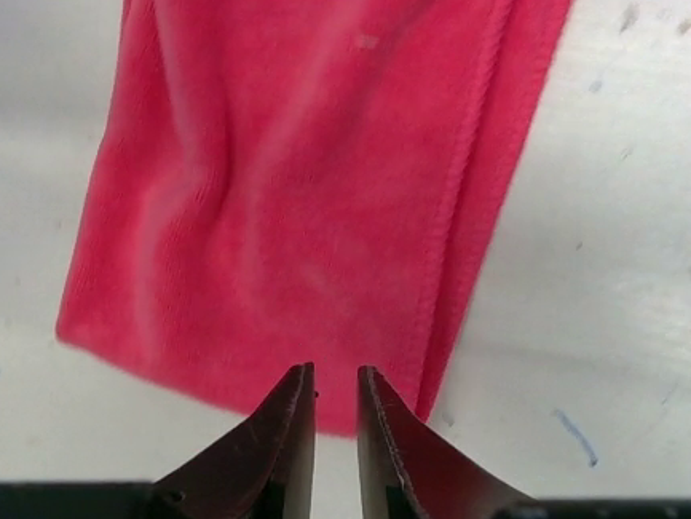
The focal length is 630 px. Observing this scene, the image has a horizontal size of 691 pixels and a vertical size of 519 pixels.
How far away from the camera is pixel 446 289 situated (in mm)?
211

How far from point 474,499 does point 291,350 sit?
15.7cm

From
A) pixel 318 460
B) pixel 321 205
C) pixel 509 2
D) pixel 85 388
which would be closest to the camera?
pixel 509 2

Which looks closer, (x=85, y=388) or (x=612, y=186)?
(x=612, y=186)

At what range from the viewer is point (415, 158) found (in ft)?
0.658

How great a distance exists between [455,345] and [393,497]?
0.151 metres

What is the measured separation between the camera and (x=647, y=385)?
8.03 inches

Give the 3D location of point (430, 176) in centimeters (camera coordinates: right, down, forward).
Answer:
(2.7, -2.6, 20.1)

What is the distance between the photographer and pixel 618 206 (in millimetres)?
197

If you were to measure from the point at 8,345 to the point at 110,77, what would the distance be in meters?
0.133

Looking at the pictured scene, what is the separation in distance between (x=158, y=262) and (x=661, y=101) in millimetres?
169

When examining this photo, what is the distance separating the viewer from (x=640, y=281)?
0.652 ft

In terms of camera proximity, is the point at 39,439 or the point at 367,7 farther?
the point at 39,439

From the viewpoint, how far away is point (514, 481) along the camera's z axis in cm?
22.4

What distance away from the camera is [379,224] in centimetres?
20.7

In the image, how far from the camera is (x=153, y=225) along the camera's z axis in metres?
0.221

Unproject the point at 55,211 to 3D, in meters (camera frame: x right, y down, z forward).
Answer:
(-0.120, -0.020, 0.259)

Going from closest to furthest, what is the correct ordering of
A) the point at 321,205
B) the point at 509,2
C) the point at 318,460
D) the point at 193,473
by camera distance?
1. the point at 193,473
2. the point at 509,2
3. the point at 321,205
4. the point at 318,460

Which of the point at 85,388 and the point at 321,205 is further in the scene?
the point at 85,388

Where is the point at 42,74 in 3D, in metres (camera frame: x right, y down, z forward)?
(-0.118, -0.072, 0.247)

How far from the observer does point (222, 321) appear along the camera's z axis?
0.228 meters

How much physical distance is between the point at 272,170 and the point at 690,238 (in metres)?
0.133

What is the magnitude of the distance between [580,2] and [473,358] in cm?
11.7
